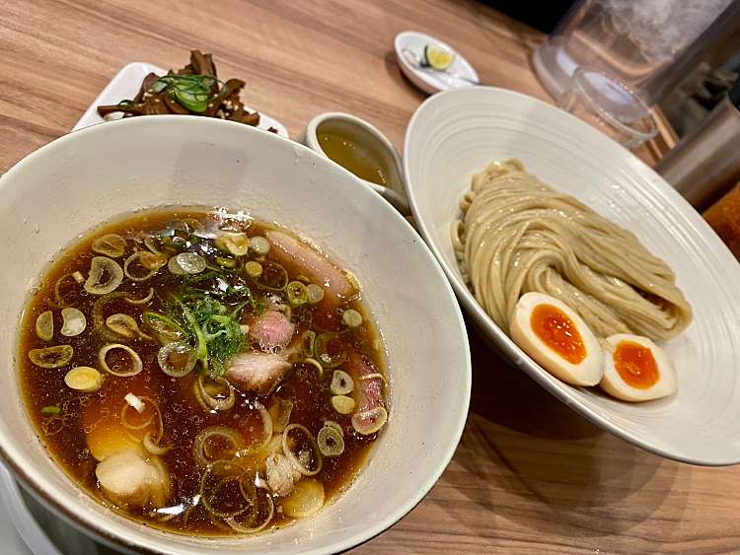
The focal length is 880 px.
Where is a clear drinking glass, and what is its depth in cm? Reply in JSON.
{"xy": [609, 107], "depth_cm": 72.4}
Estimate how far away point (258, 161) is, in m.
0.414
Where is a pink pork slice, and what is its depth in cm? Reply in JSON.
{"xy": [309, 263], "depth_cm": 43.2}
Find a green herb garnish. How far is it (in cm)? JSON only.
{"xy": [210, 325], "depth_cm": 38.8}
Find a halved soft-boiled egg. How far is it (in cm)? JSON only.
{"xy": [556, 339], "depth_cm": 45.0}
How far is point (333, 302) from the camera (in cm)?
42.7
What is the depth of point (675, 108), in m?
0.868
